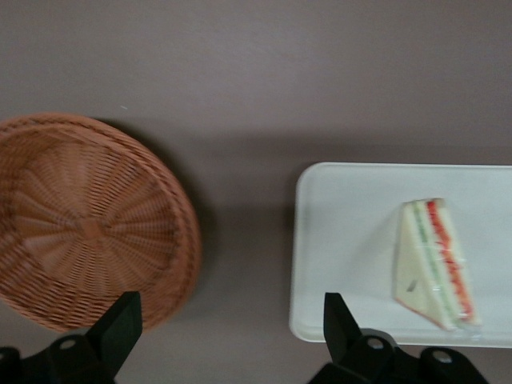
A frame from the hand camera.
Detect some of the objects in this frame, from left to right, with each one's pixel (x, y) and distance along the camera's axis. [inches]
brown wicker basket: [90, 216], 15.7 in
white tray: [346, 214], 15.6 in

